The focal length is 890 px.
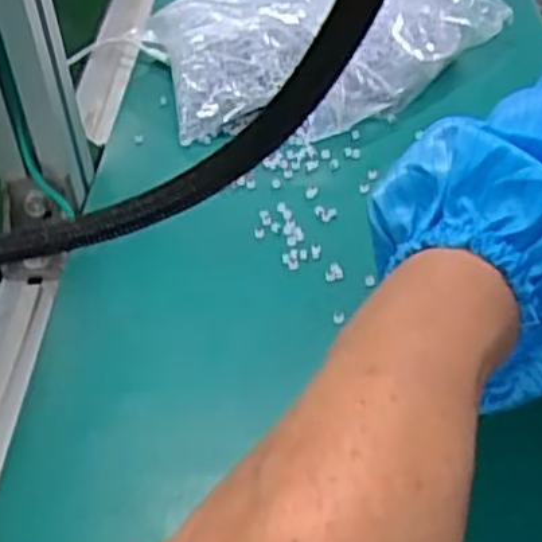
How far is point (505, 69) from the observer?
2.039 ft

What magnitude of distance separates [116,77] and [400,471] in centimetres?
48.8

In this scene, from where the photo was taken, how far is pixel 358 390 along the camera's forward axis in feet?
0.822

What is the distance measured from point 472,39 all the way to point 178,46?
7.90 inches

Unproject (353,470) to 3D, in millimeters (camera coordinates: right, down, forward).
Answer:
(21, 51, 231)

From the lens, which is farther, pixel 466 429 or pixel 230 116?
pixel 230 116

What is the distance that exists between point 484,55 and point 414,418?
43.5 centimetres

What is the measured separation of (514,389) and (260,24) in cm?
34.9

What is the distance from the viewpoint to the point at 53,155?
1.553 ft

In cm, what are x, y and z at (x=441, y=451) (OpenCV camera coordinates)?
(4.5, 4.8, 23.9)

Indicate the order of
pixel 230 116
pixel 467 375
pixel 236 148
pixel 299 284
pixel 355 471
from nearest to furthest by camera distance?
pixel 236 148 → pixel 355 471 → pixel 467 375 → pixel 299 284 → pixel 230 116

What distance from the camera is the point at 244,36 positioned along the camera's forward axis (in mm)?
584

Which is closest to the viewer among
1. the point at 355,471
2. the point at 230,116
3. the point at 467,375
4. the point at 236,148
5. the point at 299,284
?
the point at 236,148

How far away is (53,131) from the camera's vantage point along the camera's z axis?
46.7 centimetres

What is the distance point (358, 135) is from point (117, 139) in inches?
6.05

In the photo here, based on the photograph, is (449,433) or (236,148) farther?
(449,433)

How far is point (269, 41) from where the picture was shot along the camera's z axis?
0.582 meters

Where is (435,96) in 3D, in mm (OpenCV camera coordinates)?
(108, -116, 588)

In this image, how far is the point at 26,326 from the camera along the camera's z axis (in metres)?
0.450

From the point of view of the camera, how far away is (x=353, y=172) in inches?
20.96

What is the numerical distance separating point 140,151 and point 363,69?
0.151 m

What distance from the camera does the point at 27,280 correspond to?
479mm

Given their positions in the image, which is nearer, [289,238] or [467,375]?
[467,375]
